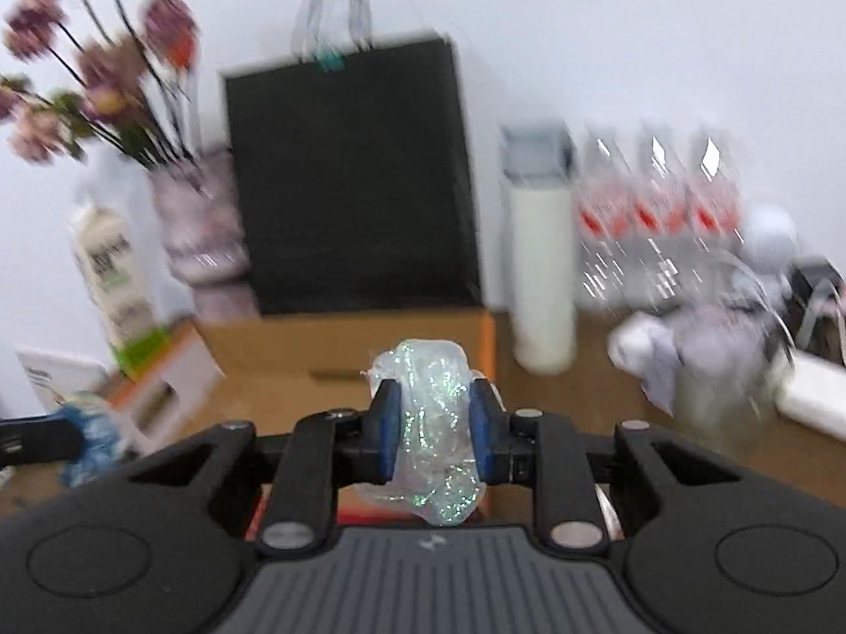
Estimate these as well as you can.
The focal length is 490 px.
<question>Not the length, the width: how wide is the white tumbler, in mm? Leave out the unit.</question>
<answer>60</answer>
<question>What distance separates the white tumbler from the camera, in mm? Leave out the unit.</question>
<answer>419</answer>
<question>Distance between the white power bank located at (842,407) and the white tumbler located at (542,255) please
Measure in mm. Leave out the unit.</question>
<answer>307</answer>
